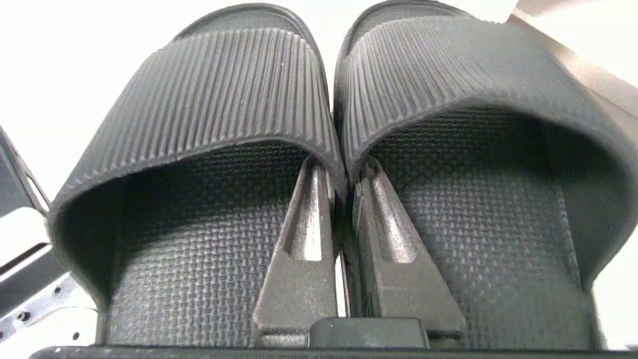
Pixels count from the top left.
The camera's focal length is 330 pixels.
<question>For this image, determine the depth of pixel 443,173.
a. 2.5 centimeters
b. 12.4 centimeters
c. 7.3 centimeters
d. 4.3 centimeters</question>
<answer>b</answer>
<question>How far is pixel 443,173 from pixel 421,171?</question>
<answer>0.9 centimeters</answer>
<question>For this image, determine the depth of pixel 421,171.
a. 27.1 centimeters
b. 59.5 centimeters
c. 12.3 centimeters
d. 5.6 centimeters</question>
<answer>c</answer>
